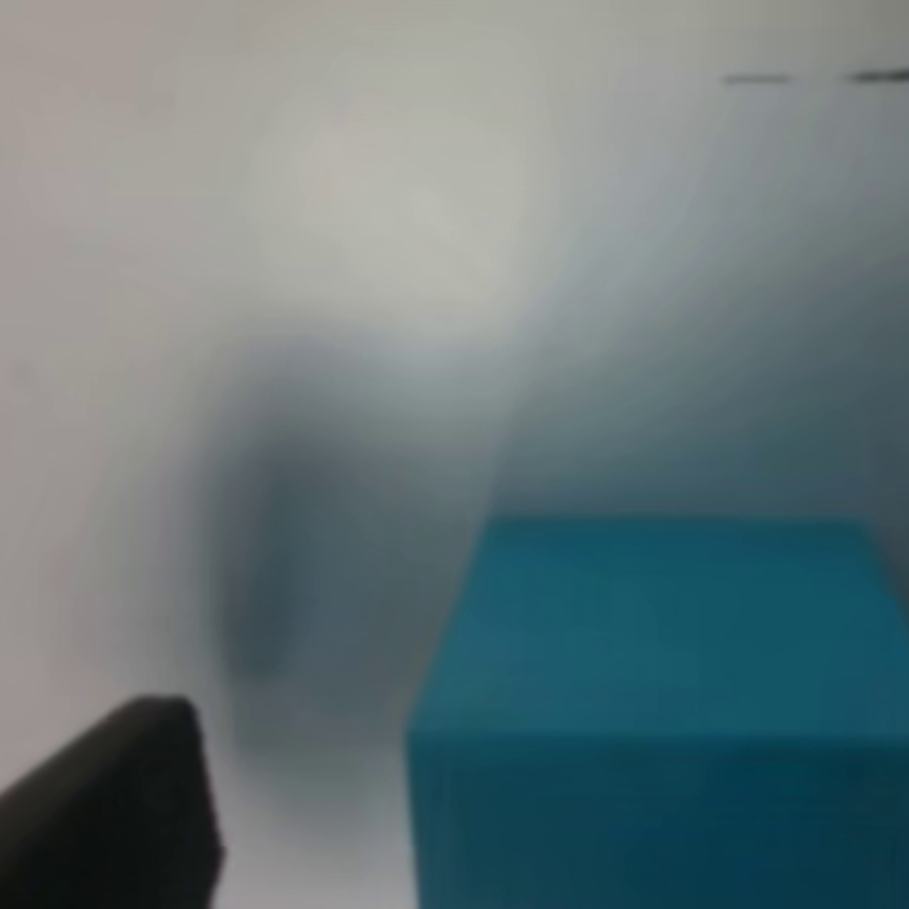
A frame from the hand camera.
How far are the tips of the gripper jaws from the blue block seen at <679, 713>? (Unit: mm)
30 mm
